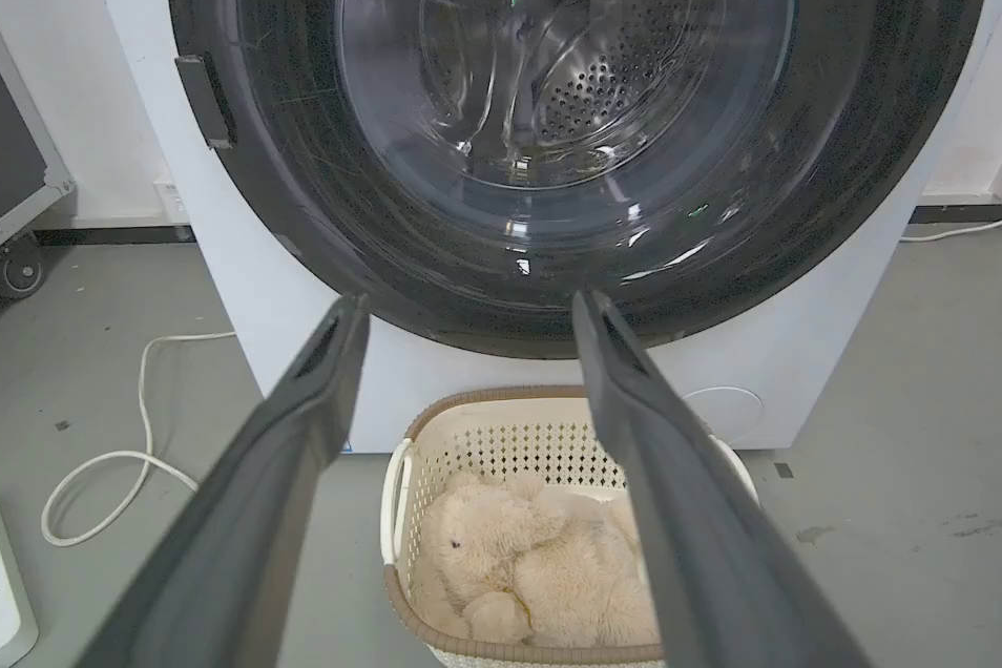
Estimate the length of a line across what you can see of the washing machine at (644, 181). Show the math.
Real span: about 59.0 cm
Endpoints: (175, 181), (924, 181)
Apparent span = 924 - 175 = 749 px
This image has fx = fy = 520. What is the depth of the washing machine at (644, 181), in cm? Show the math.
Distance = focal length * real span / apparent span = 520 * 59.0 / 749 = 41.0 cm
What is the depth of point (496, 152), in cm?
42.9
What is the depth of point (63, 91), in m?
0.92
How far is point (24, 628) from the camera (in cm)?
48.9
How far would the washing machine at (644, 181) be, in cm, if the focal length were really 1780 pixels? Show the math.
Distance = focal length * real span / apparent span = 1780 * 59.0 / 749 = 140.2 cm
